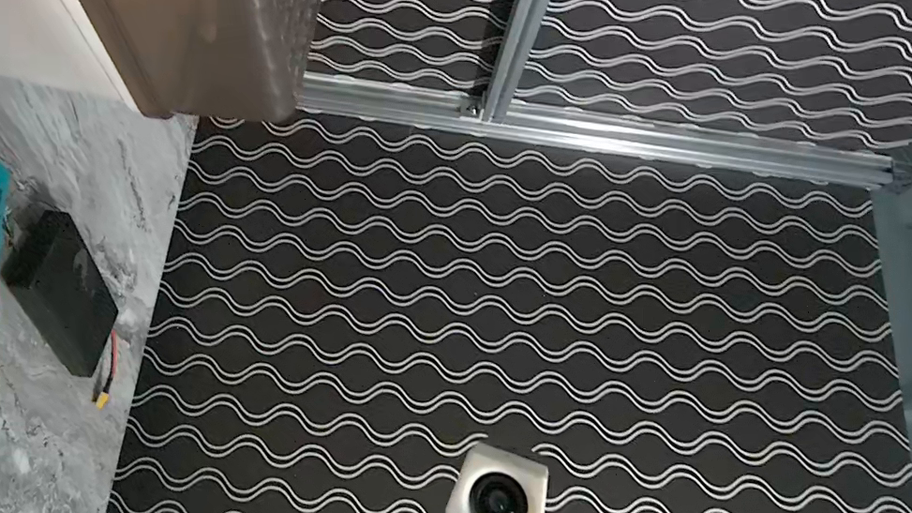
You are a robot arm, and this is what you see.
Prompt: Depth reading at the black battery pack, in centimetres?
Response: approx. 48.1 centimetres

Prompt: Does the black battery pack measure less than 4 centimetres from side to side? Reply YES or NO.
Response: NO

